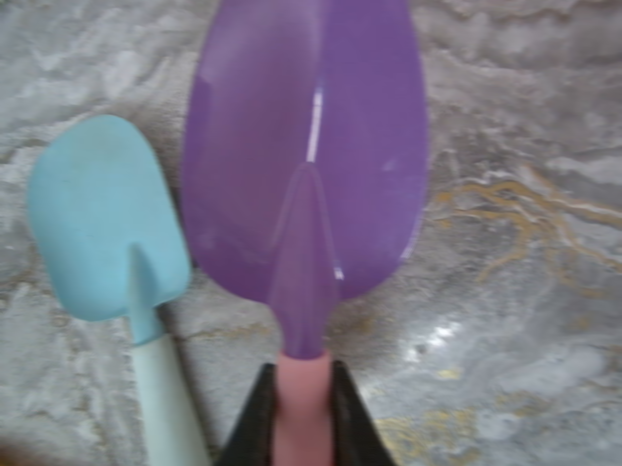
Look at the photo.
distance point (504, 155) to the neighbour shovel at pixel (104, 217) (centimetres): 18.2
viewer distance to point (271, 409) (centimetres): 7.6
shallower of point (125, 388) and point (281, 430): point (281, 430)
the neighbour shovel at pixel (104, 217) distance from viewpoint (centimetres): 12.8
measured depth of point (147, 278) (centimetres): 12.6
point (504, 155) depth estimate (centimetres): 10.5
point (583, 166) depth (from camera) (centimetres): 10.1
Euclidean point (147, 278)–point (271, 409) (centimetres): 8.9
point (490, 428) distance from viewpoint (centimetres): 11.1
